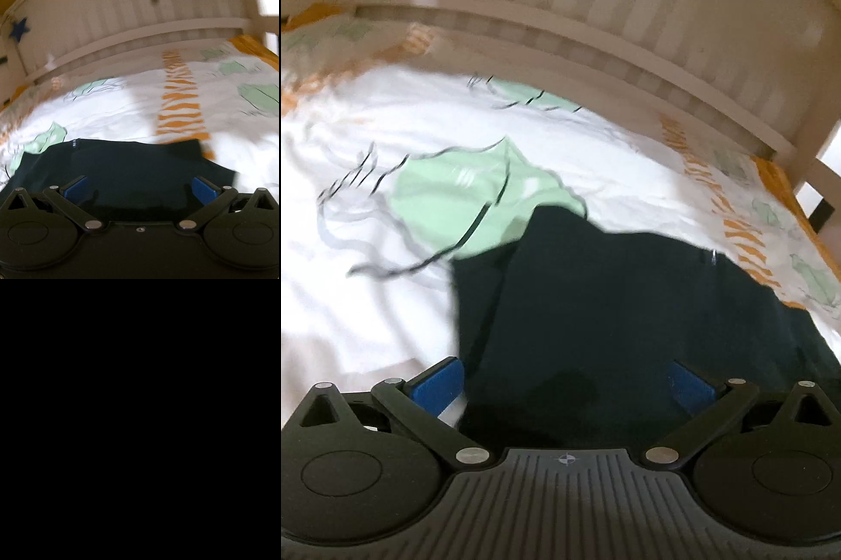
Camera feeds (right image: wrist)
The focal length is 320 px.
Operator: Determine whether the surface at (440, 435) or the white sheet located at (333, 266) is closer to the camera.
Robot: the surface at (440, 435)
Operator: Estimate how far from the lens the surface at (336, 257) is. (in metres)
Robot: approx. 0.176 metres
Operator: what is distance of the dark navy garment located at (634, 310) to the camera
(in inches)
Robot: approx. 9.7 inches
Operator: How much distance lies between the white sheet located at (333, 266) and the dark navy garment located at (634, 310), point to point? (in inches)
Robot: approx. 8.7 inches
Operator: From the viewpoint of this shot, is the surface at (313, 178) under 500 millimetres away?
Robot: yes
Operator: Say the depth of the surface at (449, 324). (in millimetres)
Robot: approx. 188 millimetres
